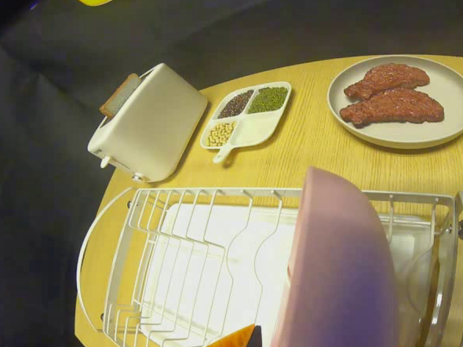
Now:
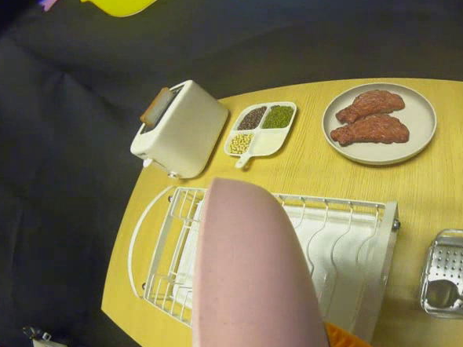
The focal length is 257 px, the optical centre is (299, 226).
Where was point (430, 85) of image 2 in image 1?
[453, 60]
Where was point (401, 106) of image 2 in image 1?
[425, 80]
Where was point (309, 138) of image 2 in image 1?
[310, 121]
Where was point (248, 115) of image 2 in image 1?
[231, 101]
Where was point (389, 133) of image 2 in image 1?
[419, 110]
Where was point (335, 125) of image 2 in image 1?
[344, 102]
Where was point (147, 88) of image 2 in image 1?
[121, 83]
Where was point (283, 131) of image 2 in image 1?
[275, 115]
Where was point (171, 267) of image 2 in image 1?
[134, 294]
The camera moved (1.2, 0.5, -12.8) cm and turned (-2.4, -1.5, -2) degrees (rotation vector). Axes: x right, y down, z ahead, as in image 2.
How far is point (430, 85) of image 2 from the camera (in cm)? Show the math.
Same point in image 1: (453, 60)
Lens distortion: too large to triangulate
Estimated depth ~ 39.4 cm
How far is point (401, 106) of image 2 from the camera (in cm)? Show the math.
Same point in image 1: (425, 80)
Lens distortion: too large to triangulate
Estimated depth ~ 38.9 cm
